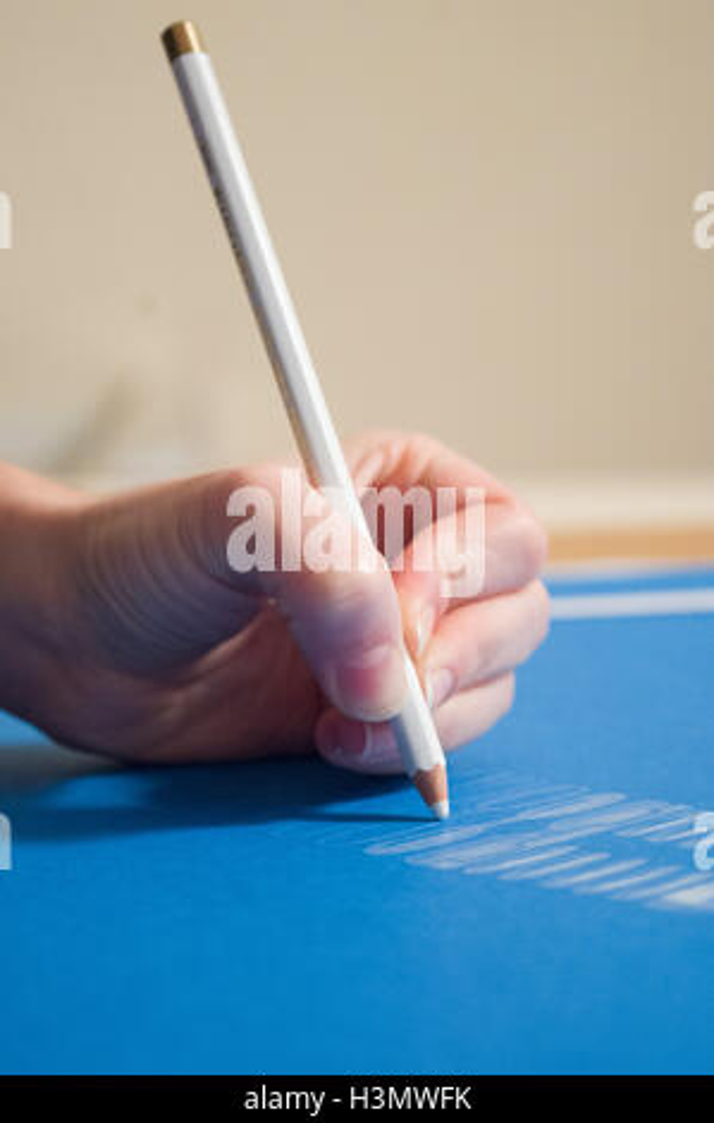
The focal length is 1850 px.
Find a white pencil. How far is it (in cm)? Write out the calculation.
Pixel: (292, 359)
Edges: (177, 29), (442, 818)
Size in pixels = sqrt((442 - 177)**2 + (818 - 29)**2) = 832 px
Actual size ~ 16.8 cm
Depth = focal length * actual size / size in pixels = 1850 * 16.8 / 832 = 37.4 cm
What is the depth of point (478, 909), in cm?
32.7
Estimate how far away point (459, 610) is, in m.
0.428
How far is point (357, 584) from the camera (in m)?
0.350
